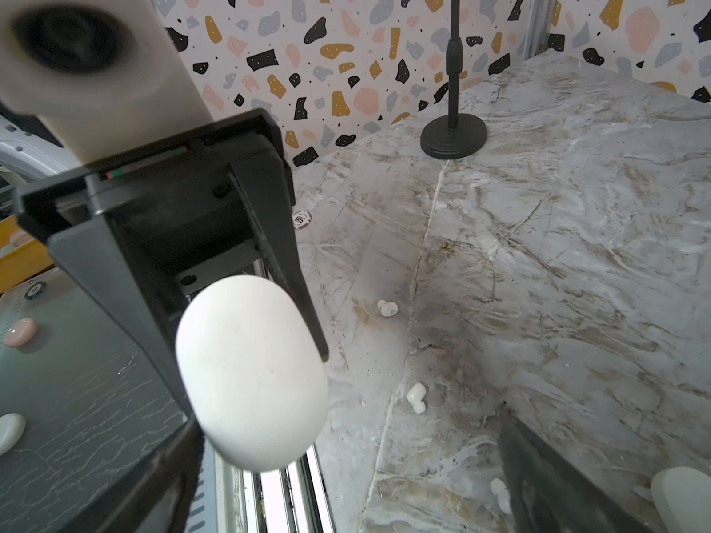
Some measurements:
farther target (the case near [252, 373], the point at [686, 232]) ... point at [686, 232]
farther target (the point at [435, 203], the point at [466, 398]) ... point at [435, 203]
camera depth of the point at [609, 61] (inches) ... 22.9
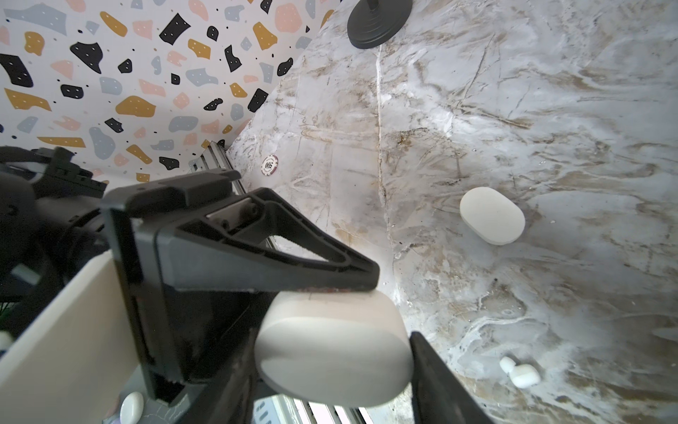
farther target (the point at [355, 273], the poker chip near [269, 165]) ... poker chip near [269, 165]
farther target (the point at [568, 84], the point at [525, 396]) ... point at [568, 84]
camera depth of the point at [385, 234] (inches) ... 12.1
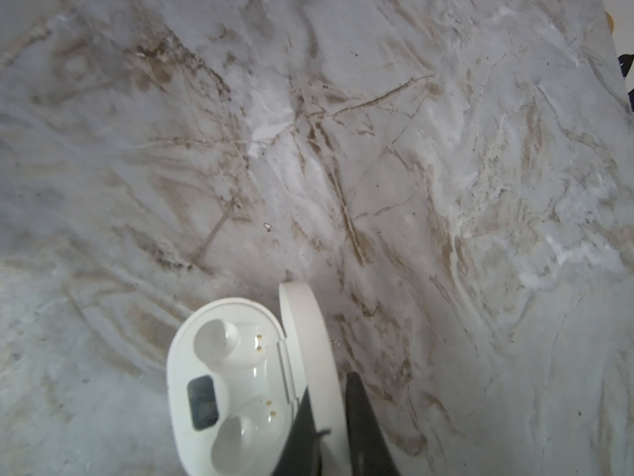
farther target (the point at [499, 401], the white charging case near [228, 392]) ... point at [499, 401]
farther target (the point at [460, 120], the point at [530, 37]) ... point at [530, 37]
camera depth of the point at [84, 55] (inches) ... 4.7
